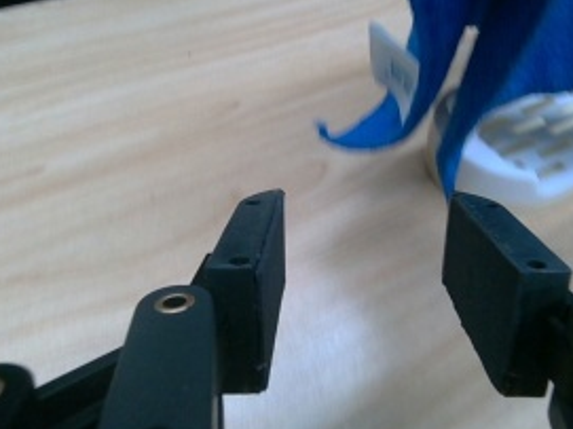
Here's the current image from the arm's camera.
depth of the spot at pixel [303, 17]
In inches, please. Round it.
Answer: Roughly 12 in.
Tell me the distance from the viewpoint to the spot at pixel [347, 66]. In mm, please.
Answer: Roughly 264 mm.
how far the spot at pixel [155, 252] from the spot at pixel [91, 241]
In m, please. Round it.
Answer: Roughly 0.03 m.
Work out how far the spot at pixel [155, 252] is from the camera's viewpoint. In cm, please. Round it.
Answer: Roughly 19 cm.
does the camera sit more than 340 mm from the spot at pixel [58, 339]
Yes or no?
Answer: No.
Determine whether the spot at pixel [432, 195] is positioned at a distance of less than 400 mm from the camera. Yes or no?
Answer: Yes.
